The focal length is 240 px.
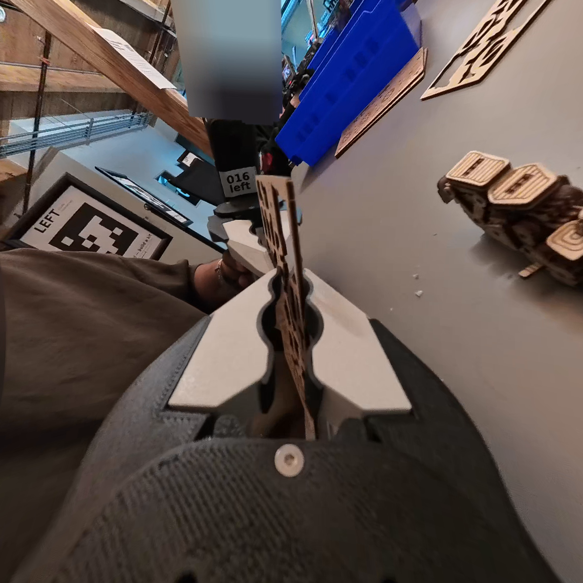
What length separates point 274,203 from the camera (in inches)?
4.85

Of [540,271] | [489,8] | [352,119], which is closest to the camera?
[540,271]

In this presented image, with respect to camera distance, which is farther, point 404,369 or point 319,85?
point 319,85

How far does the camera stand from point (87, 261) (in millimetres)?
335

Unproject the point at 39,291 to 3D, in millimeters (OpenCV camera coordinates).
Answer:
(-261, 0, 253)

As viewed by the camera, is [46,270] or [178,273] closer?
[46,270]

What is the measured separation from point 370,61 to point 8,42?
14.754 ft

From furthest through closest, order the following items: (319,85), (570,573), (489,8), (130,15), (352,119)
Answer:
(130,15), (352,119), (319,85), (489,8), (570,573)

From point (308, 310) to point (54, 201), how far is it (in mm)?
891

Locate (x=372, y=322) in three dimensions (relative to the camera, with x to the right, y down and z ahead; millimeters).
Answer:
(31, 12, 93)

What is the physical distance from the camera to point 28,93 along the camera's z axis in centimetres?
305.2

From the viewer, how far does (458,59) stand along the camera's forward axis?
0.907 feet

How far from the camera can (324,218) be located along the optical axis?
1.196ft

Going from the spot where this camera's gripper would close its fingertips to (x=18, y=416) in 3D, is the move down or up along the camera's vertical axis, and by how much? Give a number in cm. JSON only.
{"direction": "down", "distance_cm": 10.4}

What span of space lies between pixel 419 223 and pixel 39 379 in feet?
1.09

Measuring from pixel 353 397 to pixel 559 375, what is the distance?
0.09 meters

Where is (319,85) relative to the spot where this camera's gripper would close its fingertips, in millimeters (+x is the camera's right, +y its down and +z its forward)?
(49, -350, 281)

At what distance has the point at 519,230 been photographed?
4.06 inches

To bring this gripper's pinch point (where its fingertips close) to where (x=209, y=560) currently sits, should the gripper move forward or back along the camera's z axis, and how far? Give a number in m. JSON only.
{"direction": "back", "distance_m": 0.114}

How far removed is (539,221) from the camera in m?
0.10

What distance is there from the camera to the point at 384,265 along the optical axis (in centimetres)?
20.4

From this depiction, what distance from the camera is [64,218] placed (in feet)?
2.20

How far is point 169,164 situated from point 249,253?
5924mm

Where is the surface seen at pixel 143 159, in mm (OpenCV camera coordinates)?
(-2738, -2441, 4515)

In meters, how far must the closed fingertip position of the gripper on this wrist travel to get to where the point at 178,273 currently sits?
0.34

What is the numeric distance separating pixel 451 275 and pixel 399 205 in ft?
0.35
